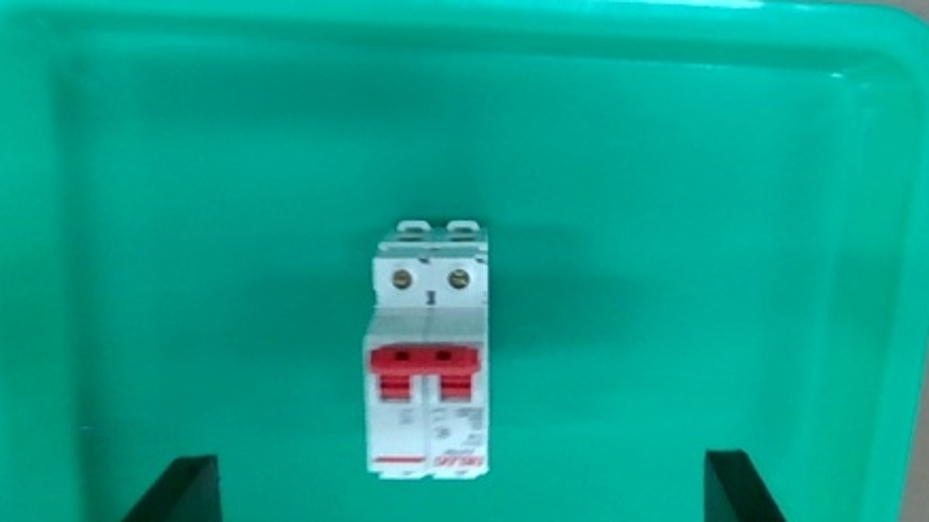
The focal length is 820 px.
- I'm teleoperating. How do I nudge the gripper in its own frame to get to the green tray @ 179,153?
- 4.2 in left, 2.0 in up, 5.2 in forward
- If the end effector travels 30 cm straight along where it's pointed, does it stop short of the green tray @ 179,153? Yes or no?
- no
